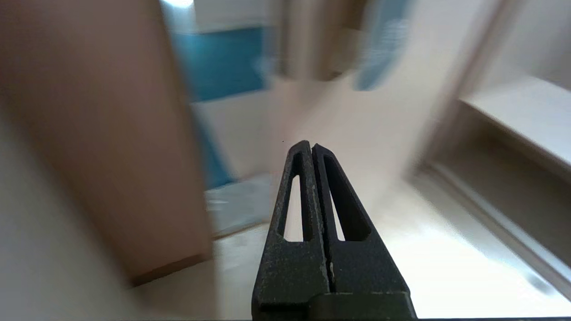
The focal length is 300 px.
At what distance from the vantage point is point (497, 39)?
96.2cm

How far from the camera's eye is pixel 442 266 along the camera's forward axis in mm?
1099

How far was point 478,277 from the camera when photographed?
107.6cm

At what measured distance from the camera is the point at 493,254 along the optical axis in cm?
113.8

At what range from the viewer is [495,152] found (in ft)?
4.622

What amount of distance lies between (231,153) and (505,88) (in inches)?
49.25

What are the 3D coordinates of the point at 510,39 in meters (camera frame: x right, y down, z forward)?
(0.722, -0.388, 0.962)

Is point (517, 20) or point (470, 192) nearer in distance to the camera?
point (517, 20)

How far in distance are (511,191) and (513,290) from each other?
424 mm

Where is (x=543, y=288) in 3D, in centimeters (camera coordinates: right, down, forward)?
(92.1, 45.9, 106.2)

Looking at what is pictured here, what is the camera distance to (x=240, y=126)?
175.9 centimetres

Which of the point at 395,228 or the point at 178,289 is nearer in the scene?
the point at 178,289

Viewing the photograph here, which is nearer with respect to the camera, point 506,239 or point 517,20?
point 517,20

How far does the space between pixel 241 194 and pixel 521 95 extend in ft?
4.006

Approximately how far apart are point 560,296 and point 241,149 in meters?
1.447

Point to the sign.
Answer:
[380, 46]

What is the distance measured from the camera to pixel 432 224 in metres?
1.217

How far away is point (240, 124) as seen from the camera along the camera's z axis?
5.789 ft
